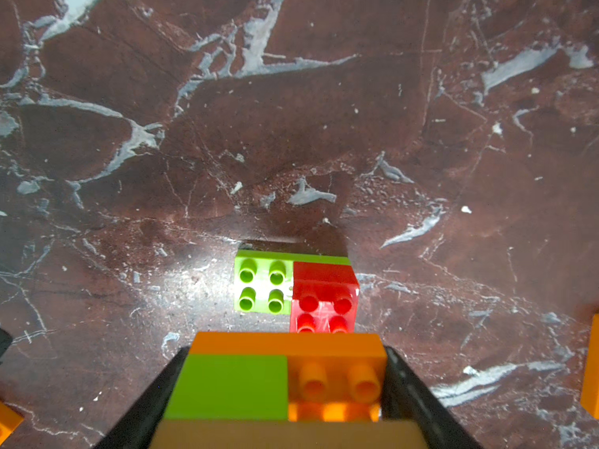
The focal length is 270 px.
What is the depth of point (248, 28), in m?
0.127
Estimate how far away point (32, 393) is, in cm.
18.7
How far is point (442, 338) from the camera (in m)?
0.165
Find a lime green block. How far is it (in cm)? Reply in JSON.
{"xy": [226, 387], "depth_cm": 7.4}
